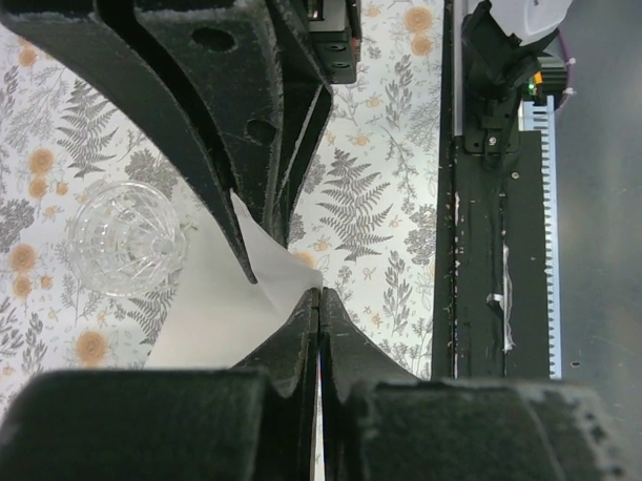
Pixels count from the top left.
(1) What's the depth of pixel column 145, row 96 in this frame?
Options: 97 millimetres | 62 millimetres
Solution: 97 millimetres
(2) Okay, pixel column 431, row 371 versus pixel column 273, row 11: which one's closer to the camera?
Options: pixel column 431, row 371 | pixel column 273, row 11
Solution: pixel column 273, row 11
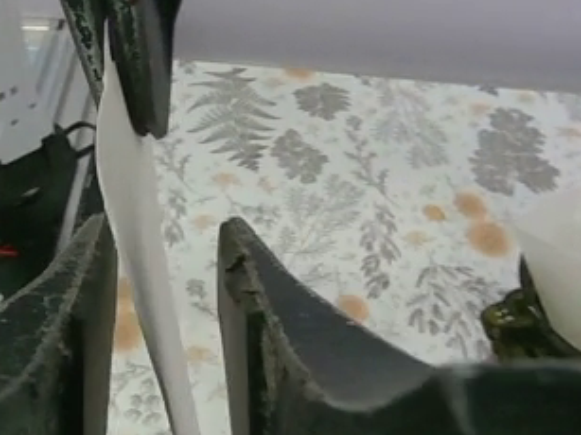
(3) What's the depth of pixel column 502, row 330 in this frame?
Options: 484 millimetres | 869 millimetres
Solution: 484 millimetres
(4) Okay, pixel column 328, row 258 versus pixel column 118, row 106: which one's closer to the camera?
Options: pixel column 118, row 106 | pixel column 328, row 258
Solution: pixel column 118, row 106
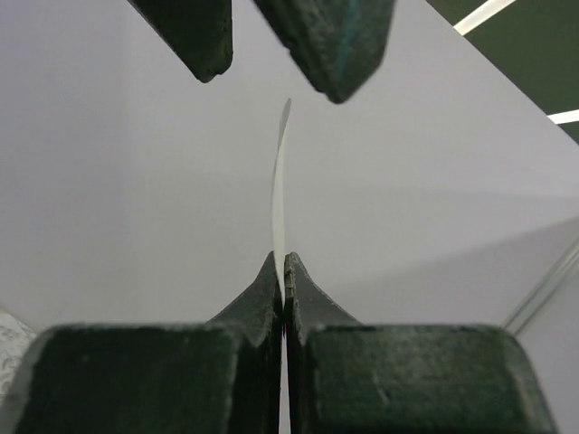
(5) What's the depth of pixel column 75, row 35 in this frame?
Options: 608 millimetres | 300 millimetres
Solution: 608 millimetres
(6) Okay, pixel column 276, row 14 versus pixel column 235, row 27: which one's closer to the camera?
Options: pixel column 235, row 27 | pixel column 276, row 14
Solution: pixel column 276, row 14
